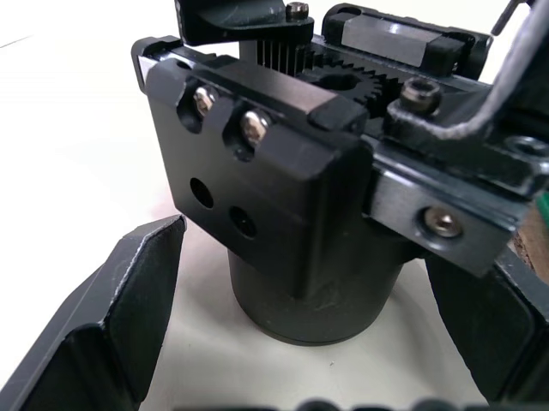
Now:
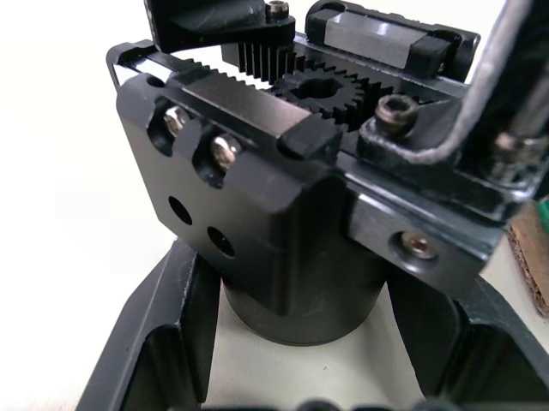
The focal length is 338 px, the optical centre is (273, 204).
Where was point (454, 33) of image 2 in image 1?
[467, 35]
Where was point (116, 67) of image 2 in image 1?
[141, 58]
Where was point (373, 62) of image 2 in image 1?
[389, 61]
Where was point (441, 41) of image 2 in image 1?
[456, 41]
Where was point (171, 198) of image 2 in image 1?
[193, 179]
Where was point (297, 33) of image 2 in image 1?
[314, 35]
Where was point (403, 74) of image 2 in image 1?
[419, 72]
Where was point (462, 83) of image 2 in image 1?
[476, 81]
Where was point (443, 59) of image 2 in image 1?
[457, 58]
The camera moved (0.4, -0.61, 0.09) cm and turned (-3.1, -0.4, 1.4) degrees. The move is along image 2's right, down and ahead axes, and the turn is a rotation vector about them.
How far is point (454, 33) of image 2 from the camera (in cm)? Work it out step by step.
Same point in image 1: (467, 35)
Lens distortion: small
Without the rotation = (467, 35) rotated by (3.1, 0.4, -1.4) degrees = (471, 6)
Shift in y = 6 - 33 = -27 px
Pixels from centre = 6 - 204 = -198 px
Depth = (focal length * move down - pixels from centre * move ahead) / shift = (338 * (-0.61) - (-198) * 0.09) / (-27) = (-206.18 - (-17.82)) / (-27) = -188.36 / (-27) = 7.0 cm
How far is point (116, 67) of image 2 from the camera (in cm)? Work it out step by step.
Same point in image 1: (141, 58)
Lens distortion: small
Without the rotation = (141, 58) rotated by (3.1, 0.4, -1.4) degrees = (137, 40)
Shift in y = 40 - 67 = -27 px
Pixels from centre = 40 - 204 = -164 px
Depth = (focal length * move down - pixels from centre * move ahead) / shift = (338 * (-0.61) - (-164) * 0.09) / (-27) = (-206.18 - (-14.76)) / (-27) = -191.42 / (-27) = 7.1 cm
